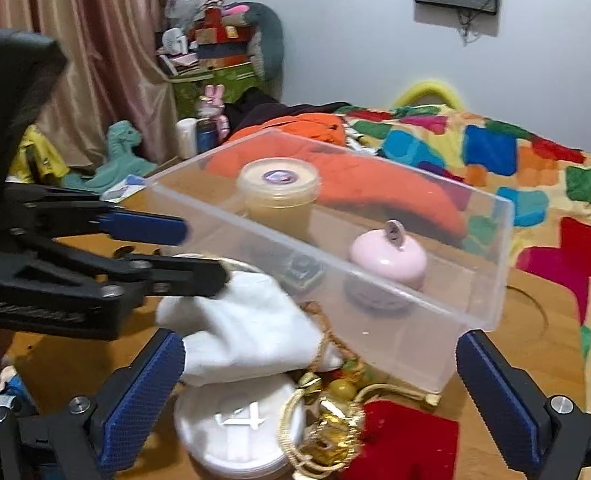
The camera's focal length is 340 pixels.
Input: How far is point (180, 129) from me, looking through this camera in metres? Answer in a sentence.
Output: It's 1.133 m away.
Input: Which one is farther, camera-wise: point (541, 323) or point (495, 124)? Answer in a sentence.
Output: Point (495, 124) is the farther one.
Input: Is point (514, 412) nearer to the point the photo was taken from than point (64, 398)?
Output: Yes.
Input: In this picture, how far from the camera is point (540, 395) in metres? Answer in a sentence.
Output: I'd say 0.062 m.
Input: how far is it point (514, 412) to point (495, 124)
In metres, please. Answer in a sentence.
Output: They're about 0.911 m apart.
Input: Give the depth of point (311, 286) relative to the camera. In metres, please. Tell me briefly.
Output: Approximately 0.192 m.
